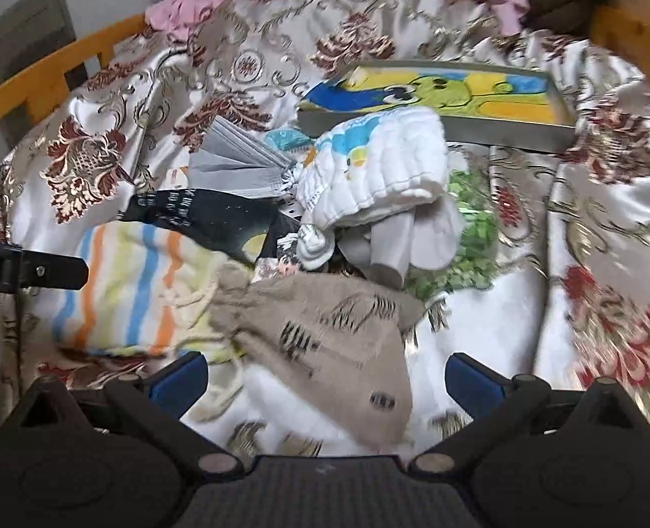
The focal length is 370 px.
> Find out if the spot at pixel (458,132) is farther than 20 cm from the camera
yes
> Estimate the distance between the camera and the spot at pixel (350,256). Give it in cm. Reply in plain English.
About 27.0 cm from the camera.
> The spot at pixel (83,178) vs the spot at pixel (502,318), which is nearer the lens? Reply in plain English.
The spot at pixel (502,318) is closer.
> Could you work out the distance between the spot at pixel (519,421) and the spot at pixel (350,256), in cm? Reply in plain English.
Roughly 20.9 cm in a straight line.
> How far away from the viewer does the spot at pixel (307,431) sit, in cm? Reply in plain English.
It's 20.7 cm away.
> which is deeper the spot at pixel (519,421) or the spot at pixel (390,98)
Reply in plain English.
The spot at pixel (390,98), I'd say.
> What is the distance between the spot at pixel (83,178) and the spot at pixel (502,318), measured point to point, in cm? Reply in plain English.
44.2 cm or so.
